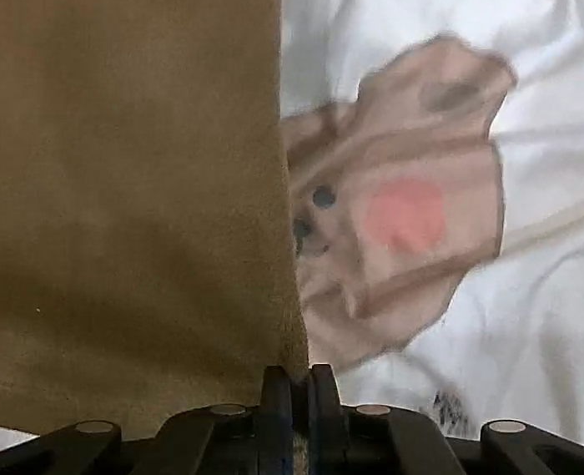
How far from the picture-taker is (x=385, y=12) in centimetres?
27.2

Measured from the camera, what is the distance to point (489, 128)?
0.896ft

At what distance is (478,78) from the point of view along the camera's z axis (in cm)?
27.3

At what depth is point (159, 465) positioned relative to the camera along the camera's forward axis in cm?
8.0
